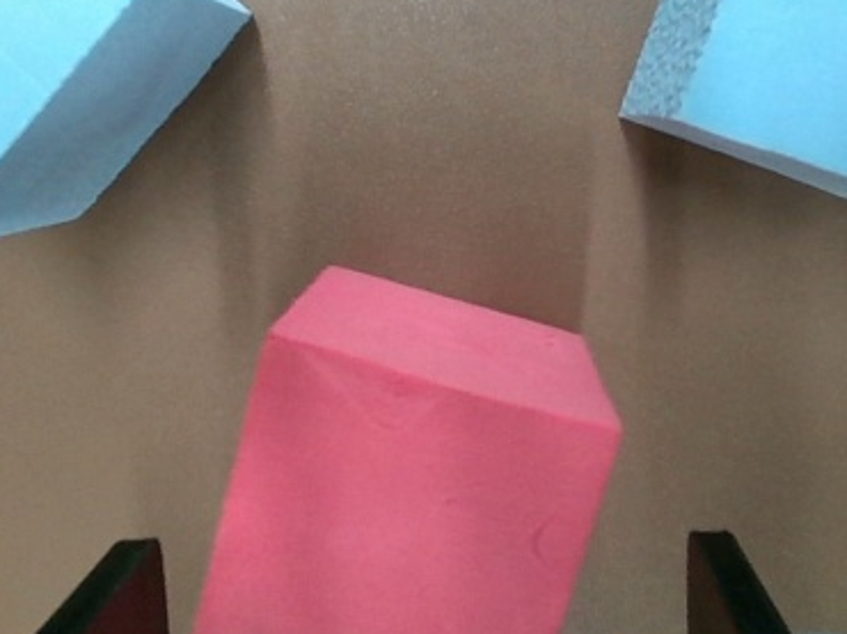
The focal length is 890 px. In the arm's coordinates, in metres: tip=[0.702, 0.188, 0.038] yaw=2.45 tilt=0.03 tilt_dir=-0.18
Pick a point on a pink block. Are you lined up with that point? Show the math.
Pink block: pixel (426, 452)
Going straight down, the gripper lands at: (427, 550)
Offset right in the picture ≈ 0.003 m
Offset up in the picture ≈ 0.027 m
Picture right, in the arm's axes = (cos(yaw), sin(yaw)) = (cos(2.45), sin(2.45)) = (-0.770, 0.638)
Picture up, in the arm's axes = (-sin(yaw), cos(yaw)) = (-0.638, -0.770)
Move = offset right · picture right + offset up · picture up = 0.003 · (-0.770, 0.638) + 0.027 · (-0.638, -0.770) = (-0.020, -0.019) m
Target = tip + move = (0.702, 0.188) + (-0.020, -0.019) = (0.682, 0.169) m
Length of the move = √((-0.020)² + (-0.019)²) = 0.028 m
Lined up (within 0.02 m)? 0.028 ≥ 0.02, so no
